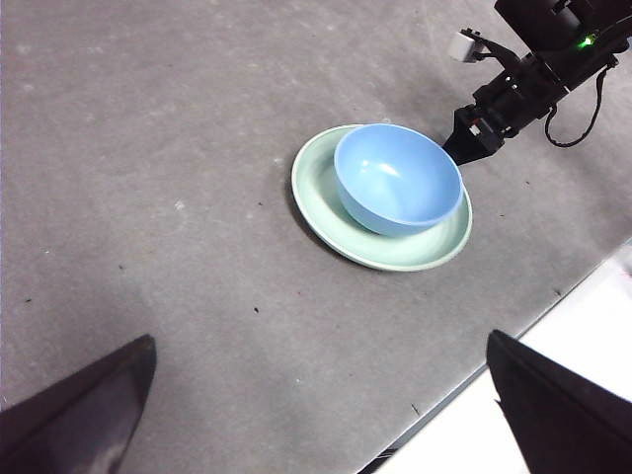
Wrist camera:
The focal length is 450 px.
What's the distance from my viewpoint to the spot at pixel (541,366)? Round it. Spell it out.
ten centimetres
Camera-to-spot at pixel (58,372) range? Round it. Spell it out.
thirty-four centimetres
How far does the desk at (149,148) lie from the point of view of this shot? Round it. Spell it out. Answer 'not visible' if you can't see it.
forty-eight centimetres
